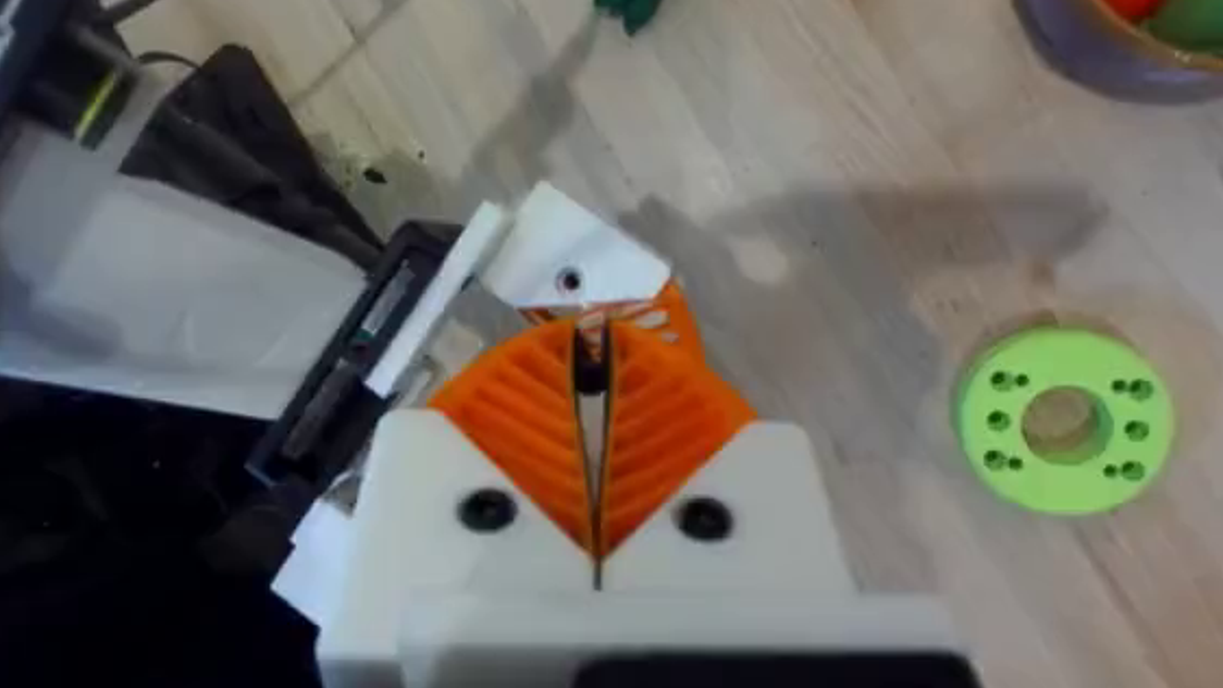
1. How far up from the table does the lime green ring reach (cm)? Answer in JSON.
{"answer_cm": 2.1}
